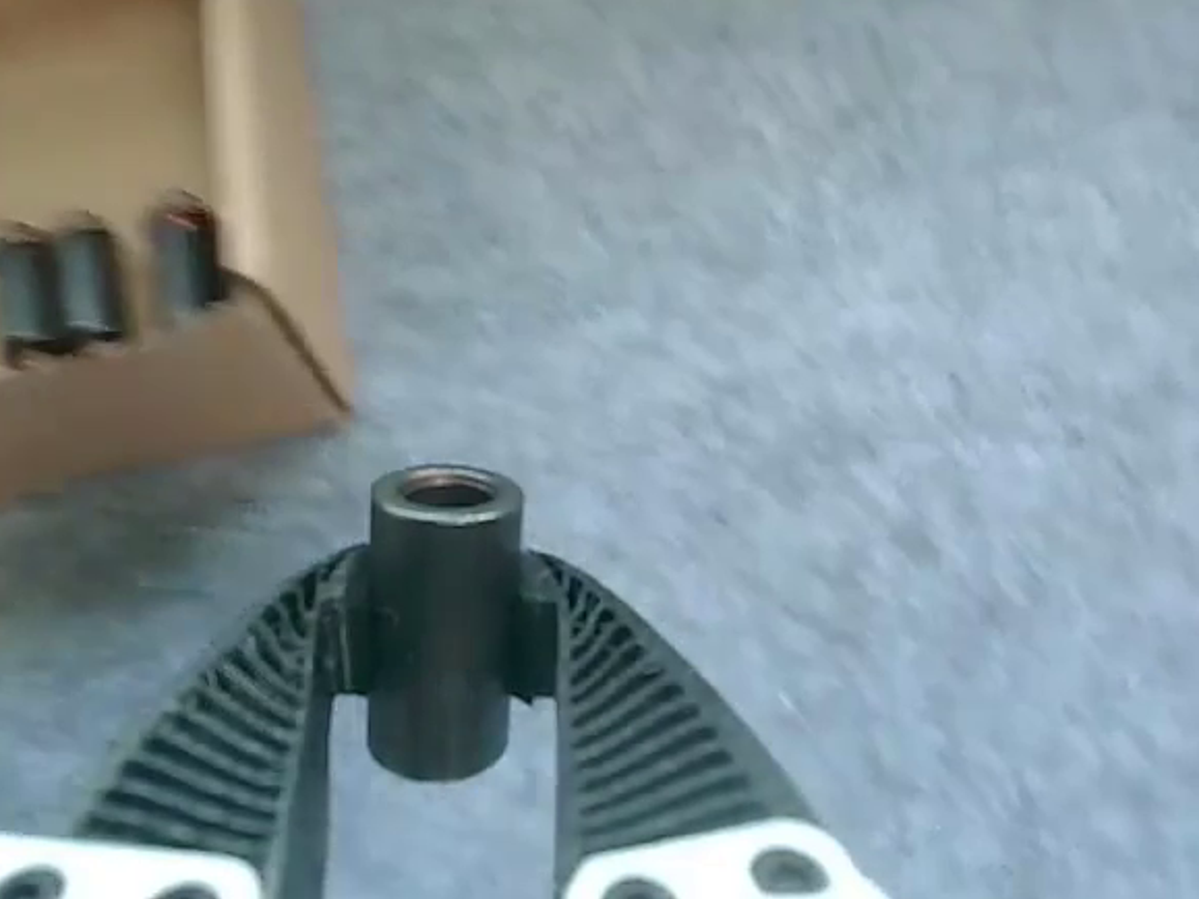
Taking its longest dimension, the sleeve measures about 1.6 in.
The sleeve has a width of 0.7 in.
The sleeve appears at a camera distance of 4.6 in.
